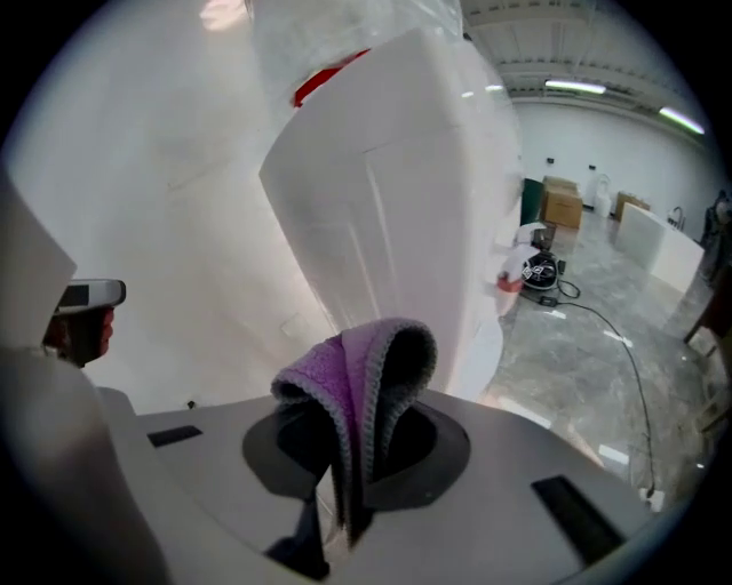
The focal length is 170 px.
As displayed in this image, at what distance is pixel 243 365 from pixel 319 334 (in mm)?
312

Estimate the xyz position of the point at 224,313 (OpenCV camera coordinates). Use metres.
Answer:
(-0.413, 0.061, 0.426)

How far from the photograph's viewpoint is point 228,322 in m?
0.438

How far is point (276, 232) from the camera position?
46.6cm

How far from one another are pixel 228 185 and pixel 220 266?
0.715 ft

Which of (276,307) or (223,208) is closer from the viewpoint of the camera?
(223,208)

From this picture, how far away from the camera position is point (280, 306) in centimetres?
54.6

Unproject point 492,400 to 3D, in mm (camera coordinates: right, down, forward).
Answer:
(525, 444, 547)

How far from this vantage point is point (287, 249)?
0.506m

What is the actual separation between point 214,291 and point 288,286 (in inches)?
8.96

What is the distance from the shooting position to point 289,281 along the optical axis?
0.543 metres

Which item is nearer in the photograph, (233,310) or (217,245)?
(217,245)

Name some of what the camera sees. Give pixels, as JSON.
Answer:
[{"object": "purple cloth", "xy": [355, 376]}, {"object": "white dispenser", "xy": [400, 193]}]

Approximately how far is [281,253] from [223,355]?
0.384 m

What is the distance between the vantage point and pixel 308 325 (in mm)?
641

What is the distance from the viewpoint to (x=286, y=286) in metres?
0.540

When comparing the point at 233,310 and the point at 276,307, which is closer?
the point at 233,310

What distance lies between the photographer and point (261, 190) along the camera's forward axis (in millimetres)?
397
